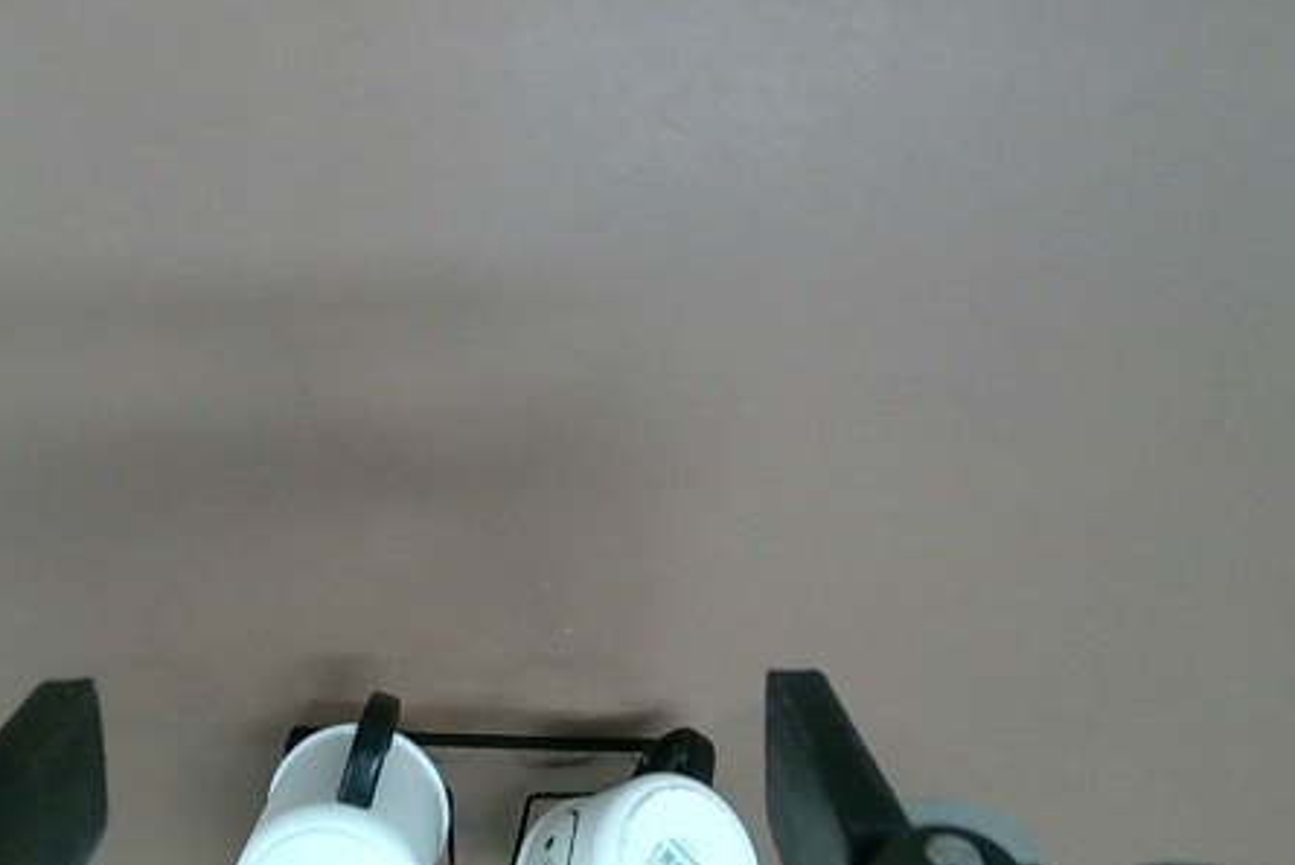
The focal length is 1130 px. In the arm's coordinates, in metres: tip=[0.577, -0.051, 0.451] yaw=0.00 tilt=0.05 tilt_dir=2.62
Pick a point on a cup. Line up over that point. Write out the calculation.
Cup: at (339, 863)
Where the gripper would land: (517, 317)
Offset right in the picture ≈ -0.077 m
Offset up in the picture ≈ -0.222 m
Picture right, in the arm's axes = (cos(yaw), sin(yaw)) = (cos(0.00), sin(0.00)) = (1.000, 0.000)
Picture up, in the arm's axes = (-sin(yaw), cos(yaw)) = (0.000, 1.000)
Move = offset right * picture right + offset up * picture up = -0.077 * (1.000, 0.000) + (-0.222) * (0.000, 1.000) = (-0.077, -0.222) m
Target = tip + move = (0.577, -0.051) + (-0.077, -0.222) = (0.500, -0.273) m
Length of the move = sqrt((-0.077)^2 + (-0.222)^2) = 0.235 m
Lined up to begin with (within 0.02 m)? 0.235 >= 0.02, so no
